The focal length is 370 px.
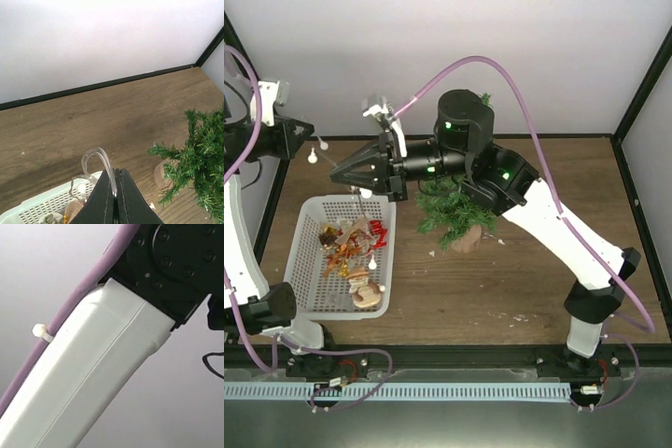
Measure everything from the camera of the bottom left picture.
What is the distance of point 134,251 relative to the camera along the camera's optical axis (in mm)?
205

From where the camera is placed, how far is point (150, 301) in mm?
213

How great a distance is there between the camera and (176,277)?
20.5cm

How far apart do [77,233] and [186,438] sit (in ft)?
1.205

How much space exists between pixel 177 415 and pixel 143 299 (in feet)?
1.379

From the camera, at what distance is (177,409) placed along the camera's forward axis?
1.945ft

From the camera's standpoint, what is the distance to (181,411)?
593 mm

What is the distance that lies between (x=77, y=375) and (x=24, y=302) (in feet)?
1.230

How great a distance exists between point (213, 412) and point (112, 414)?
0.167 m

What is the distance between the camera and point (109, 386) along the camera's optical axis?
23.3 centimetres

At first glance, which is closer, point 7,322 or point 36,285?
point 36,285

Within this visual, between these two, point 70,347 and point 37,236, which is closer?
point 70,347

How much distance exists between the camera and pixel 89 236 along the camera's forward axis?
1.693 ft

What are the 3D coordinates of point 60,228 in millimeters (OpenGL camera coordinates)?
(-70, 146, -521)

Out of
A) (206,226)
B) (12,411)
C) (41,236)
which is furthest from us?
(41,236)

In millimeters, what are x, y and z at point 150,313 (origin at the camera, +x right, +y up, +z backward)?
(22, 13, -215)

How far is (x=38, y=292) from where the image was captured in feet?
1.859

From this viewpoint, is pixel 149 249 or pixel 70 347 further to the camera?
pixel 70 347

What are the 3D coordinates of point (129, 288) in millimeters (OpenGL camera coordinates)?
(10, 26, -213)

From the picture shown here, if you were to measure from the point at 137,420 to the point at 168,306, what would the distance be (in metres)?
0.436

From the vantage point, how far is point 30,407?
23.7 centimetres

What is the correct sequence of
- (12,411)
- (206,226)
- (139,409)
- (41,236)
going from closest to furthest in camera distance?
(206,226) → (12,411) → (41,236) → (139,409)

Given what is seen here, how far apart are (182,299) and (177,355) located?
0.352 metres
